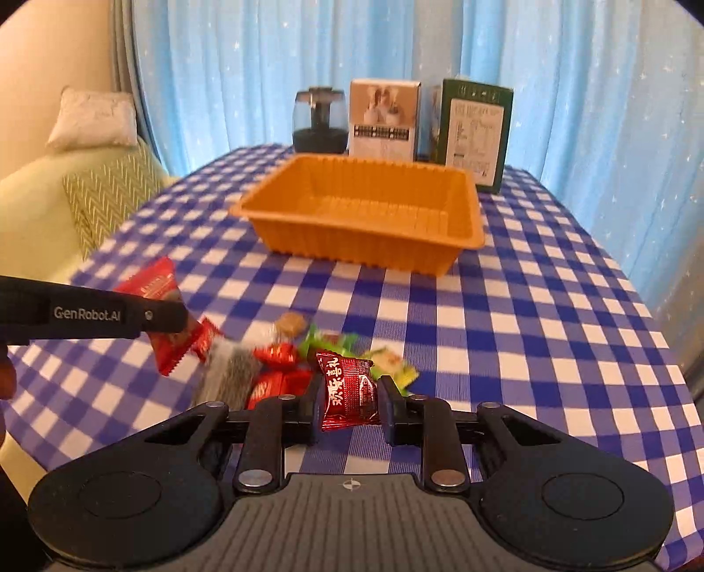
The green box @ (475, 132) is at a depth of 483 millimeters.
The blue checked cloth @ (528, 352) is at a depth of 269 millimeters.
The surface at (603, 318) is at a depth of 300 millimeters.
The orange tray @ (365, 247) is at a depth of 343 millimeters.
